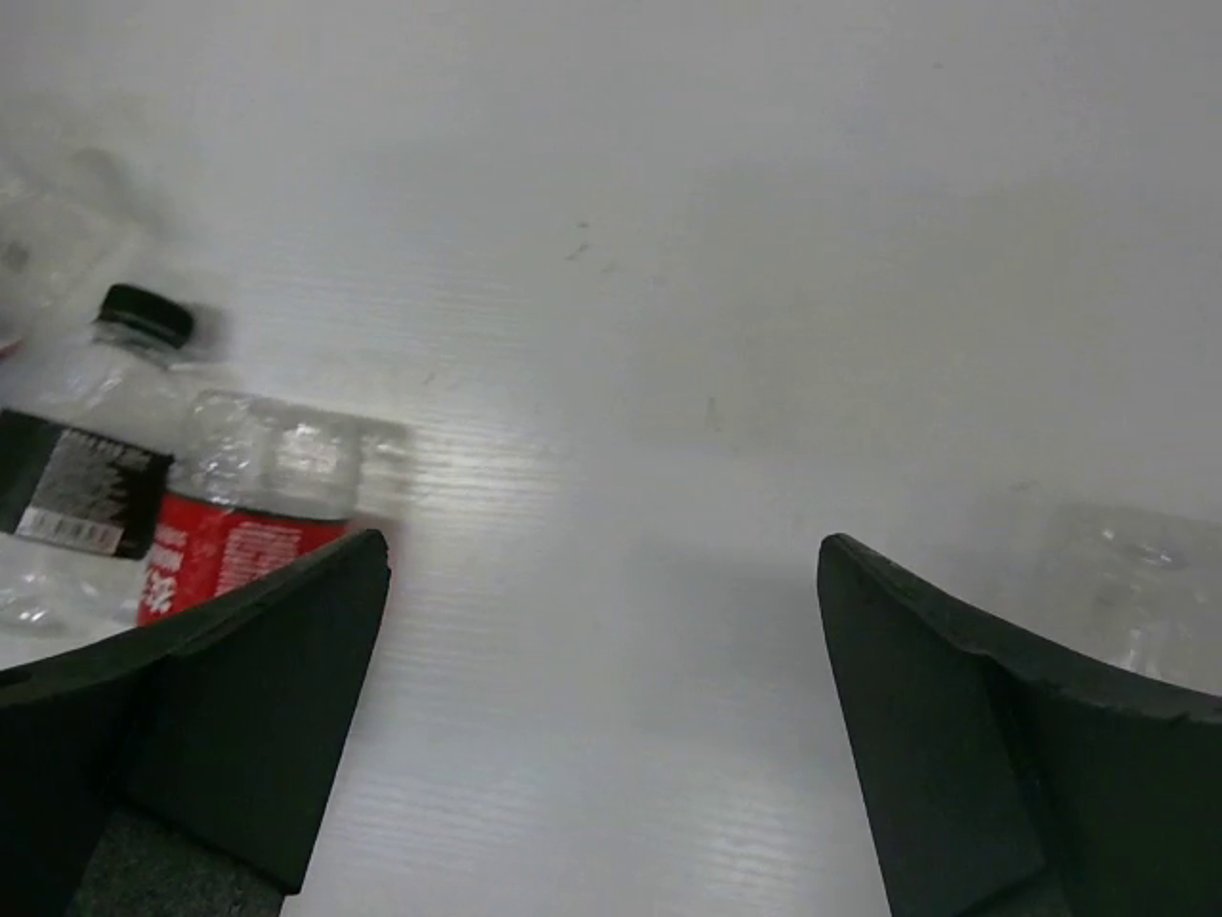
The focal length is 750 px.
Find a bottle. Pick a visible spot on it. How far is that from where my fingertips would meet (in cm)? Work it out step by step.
Where the fingertips would meet: at (598, 549), depth ≈ 14.9 cm
Bottle: at (69, 564), depth ≈ 27.4 cm
Ahead = object depth − fingertip depth = 27.4 − 14.9 = 12.5 cm
Right of the fingertips ≈ -20.1 cm
Down from the fingertips ≈ 2.2 cm
Distance = √(ahead² + right² + down²) = √(12.5² + (-20.1)² + 2.2²) = 23.8 cm
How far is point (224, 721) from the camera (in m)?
0.092
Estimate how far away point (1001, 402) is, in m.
0.288
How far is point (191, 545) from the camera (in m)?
0.248
